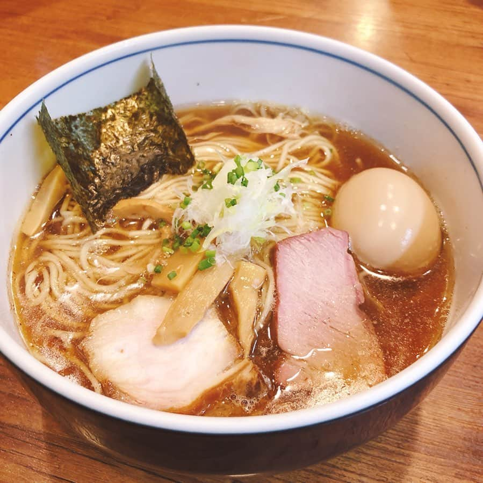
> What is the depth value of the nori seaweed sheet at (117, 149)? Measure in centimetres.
34.4 cm.
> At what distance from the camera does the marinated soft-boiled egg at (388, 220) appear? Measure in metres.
0.321 m.
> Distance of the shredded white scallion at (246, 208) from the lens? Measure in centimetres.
31.5 cm.
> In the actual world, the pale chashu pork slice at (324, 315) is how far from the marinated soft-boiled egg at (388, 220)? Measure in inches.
2.1 in.
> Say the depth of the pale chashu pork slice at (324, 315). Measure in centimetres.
30.3 cm.
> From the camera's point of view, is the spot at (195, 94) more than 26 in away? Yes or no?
No.
